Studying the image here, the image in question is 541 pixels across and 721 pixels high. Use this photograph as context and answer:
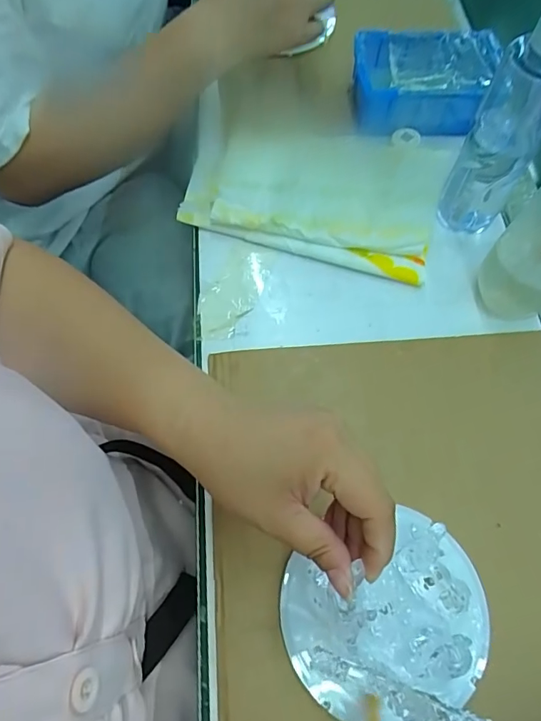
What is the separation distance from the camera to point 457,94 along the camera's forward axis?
0.46m

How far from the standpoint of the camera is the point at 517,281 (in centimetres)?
37.4

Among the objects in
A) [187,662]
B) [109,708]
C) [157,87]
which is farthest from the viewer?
[157,87]

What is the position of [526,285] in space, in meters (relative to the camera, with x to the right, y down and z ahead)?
(0.198, -0.058, 0.374)

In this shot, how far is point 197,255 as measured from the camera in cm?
43.7

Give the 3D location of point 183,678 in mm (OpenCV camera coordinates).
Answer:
(-63, 228, 346)

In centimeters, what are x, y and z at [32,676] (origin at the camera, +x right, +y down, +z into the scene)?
(-8.8, 11.7, 17.8)

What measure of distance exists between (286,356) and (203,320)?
0.256 ft

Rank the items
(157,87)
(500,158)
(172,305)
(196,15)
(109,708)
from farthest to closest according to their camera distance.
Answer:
1. (172,305)
2. (157,87)
3. (196,15)
4. (500,158)
5. (109,708)

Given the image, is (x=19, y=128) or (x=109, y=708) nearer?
(x=109, y=708)

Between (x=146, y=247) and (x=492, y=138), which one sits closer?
(x=492, y=138)

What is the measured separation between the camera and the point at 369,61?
503 millimetres

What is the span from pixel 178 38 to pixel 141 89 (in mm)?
70

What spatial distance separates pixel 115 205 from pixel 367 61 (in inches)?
13.11

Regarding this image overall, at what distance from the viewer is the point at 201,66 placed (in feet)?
1.60

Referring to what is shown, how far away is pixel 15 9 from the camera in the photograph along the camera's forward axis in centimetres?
40.2

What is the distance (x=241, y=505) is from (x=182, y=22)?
427 mm

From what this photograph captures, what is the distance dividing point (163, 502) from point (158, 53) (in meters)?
0.42

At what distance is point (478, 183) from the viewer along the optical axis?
40.6cm

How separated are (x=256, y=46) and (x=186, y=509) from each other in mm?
430

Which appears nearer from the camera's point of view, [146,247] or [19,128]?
[19,128]

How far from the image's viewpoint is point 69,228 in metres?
0.59

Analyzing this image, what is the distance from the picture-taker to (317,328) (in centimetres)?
40.9
